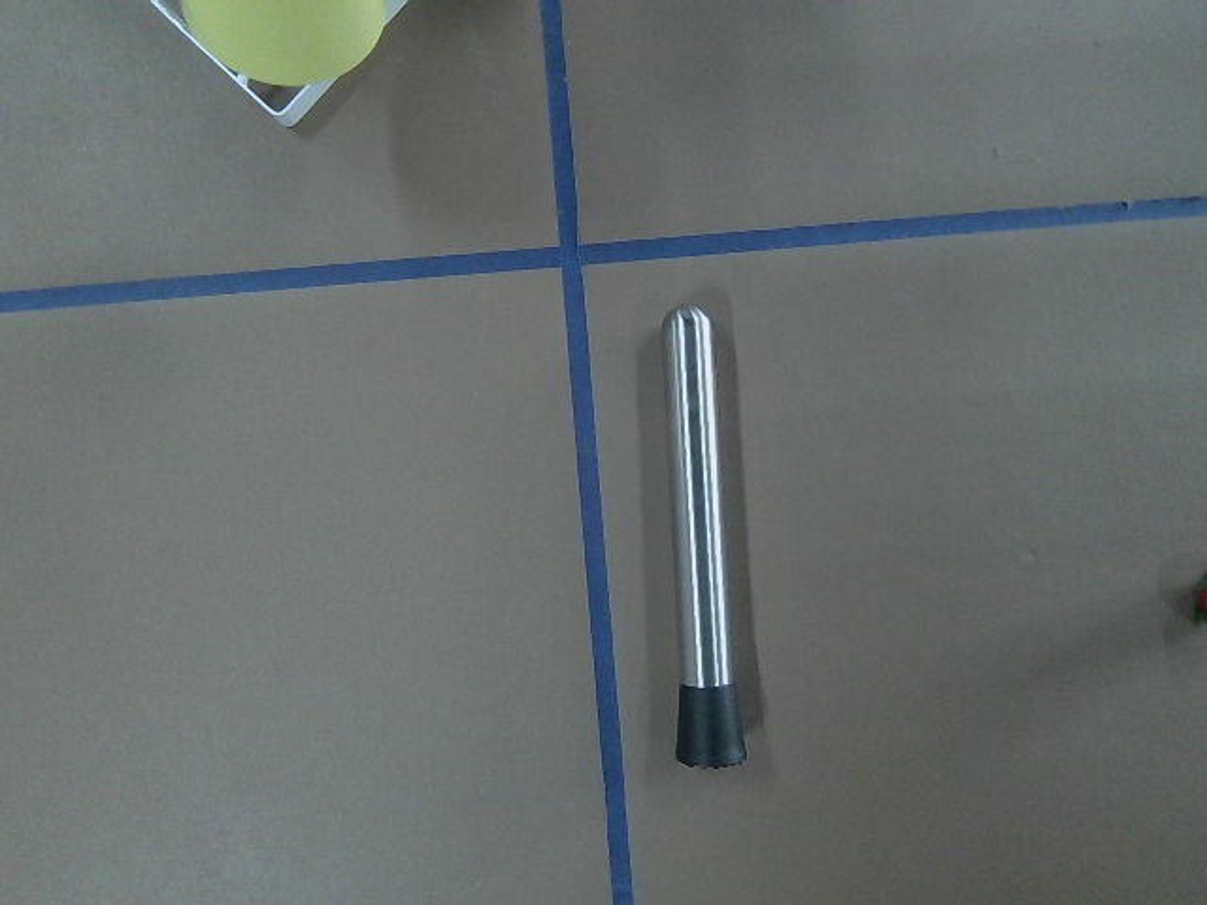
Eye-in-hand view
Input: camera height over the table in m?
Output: 0.414
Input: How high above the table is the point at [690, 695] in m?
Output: 0.020
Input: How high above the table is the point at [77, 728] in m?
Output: 0.000
